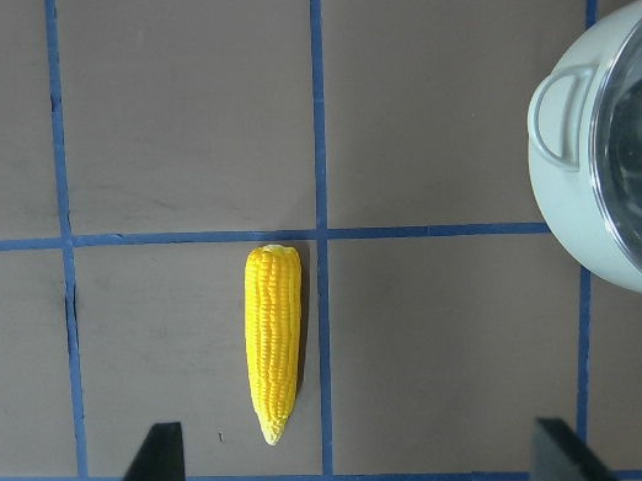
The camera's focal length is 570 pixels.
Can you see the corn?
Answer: Yep.
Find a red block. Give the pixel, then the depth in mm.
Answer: Not in frame.
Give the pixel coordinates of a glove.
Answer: Not in view.
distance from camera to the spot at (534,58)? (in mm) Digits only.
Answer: 504
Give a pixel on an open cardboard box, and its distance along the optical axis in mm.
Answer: Not in the image.
